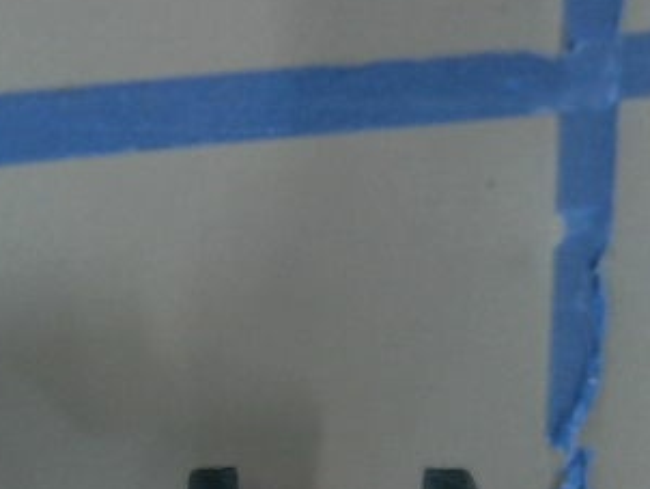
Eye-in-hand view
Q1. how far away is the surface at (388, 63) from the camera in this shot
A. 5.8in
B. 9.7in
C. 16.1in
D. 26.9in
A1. A.

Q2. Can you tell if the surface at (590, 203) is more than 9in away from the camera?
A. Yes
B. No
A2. B.

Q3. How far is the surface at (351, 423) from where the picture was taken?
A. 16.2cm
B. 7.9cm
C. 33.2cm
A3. A.

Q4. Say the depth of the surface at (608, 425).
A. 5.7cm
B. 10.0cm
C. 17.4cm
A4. C.

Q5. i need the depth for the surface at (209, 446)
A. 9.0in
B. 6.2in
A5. B.

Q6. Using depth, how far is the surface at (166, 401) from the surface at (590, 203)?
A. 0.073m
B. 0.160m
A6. A.

